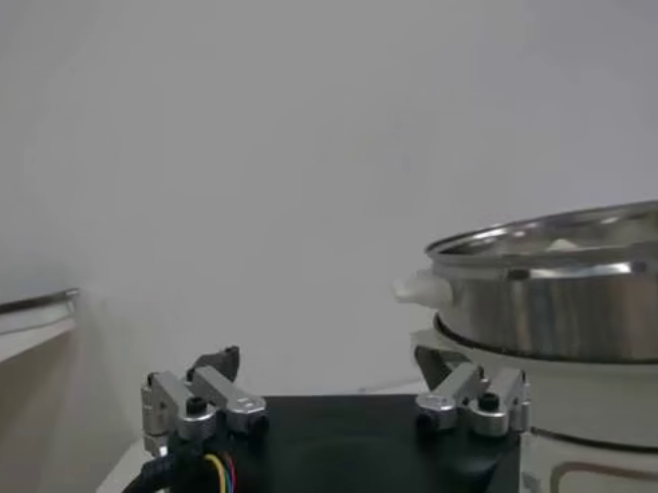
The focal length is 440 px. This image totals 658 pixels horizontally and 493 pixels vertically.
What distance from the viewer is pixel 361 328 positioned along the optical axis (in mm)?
677

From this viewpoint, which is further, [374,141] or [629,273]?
[374,141]

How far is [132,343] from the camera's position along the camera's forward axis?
659 mm

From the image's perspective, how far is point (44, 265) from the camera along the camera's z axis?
644 mm

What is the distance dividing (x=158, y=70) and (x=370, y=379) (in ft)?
1.842

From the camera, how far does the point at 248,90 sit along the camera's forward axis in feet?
2.111

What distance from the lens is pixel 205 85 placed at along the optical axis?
64.0 cm

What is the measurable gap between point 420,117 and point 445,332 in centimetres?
38.3

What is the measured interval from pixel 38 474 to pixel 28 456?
0.034m

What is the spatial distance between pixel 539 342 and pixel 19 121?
72.9cm

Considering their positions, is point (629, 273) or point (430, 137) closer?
point (629, 273)

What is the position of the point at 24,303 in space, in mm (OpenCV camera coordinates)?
(-412, 77, 569)

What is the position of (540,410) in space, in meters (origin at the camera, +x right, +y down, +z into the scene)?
(0.146, 0.114, 0.312)

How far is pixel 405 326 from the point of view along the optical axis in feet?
2.233

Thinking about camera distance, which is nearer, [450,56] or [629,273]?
[629,273]

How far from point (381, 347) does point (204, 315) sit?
0.901ft

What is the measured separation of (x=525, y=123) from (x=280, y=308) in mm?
454

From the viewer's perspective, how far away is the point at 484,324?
336 millimetres

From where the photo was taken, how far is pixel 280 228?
2.162ft

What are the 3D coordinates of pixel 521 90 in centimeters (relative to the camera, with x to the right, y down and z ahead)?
(28.1, -22.7, 66.4)

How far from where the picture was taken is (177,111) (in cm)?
64.0
